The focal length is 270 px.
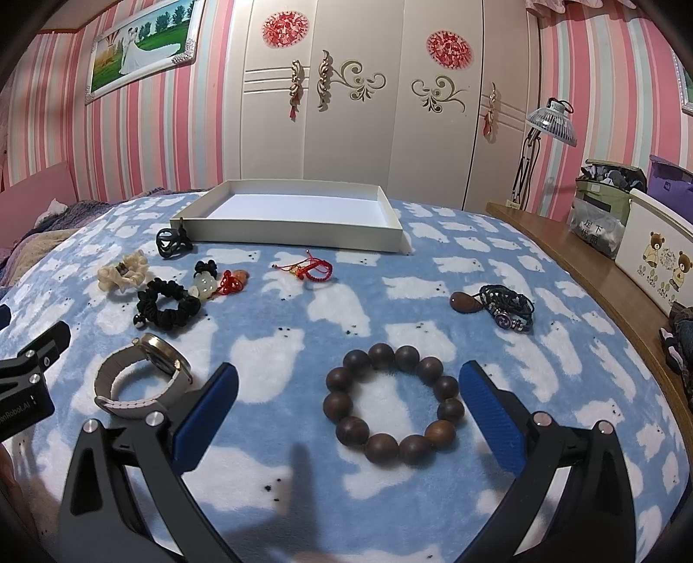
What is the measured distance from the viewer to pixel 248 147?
1.085m

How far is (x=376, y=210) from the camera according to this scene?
1.602 ft

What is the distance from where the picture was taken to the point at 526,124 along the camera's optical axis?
0.992 meters

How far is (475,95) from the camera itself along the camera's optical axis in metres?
0.930

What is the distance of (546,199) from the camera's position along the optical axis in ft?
3.475

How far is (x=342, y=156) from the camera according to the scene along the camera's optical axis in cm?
113.0

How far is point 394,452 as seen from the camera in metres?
0.125

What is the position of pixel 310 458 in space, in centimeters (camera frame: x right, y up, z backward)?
(-2.1, -9.9, -12.7)

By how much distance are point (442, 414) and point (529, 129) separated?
1.561m

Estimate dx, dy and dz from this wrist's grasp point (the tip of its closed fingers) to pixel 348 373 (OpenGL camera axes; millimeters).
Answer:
(0, -21, -38)

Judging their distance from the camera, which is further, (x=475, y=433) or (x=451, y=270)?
(x=451, y=270)

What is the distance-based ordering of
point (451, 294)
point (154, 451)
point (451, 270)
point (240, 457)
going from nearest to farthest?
1. point (154, 451)
2. point (240, 457)
3. point (451, 294)
4. point (451, 270)

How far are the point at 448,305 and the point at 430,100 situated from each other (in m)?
1.156

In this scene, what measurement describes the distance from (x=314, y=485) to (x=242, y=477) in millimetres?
40

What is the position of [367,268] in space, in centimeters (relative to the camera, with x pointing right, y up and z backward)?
(2.4, 1.9, -31.4)

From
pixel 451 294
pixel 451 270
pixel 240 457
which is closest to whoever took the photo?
pixel 240 457

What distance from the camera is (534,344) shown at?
0.710 ft

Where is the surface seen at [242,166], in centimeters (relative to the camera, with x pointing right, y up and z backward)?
(-50.7, 57.0, -113.4)

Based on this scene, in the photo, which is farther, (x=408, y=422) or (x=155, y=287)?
(x=155, y=287)

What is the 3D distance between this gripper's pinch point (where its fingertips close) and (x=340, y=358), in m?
0.070

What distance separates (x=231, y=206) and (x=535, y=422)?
20.74 inches

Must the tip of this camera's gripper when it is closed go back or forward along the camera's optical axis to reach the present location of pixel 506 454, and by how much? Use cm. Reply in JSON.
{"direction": "back", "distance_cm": 6.8}

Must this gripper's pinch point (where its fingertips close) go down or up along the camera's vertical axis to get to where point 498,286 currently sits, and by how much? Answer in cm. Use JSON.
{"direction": "up", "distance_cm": 3.5}

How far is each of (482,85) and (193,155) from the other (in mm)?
1929

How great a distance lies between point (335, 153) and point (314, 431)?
1197 mm

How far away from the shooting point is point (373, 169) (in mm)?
1165

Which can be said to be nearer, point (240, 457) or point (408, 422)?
point (240, 457)
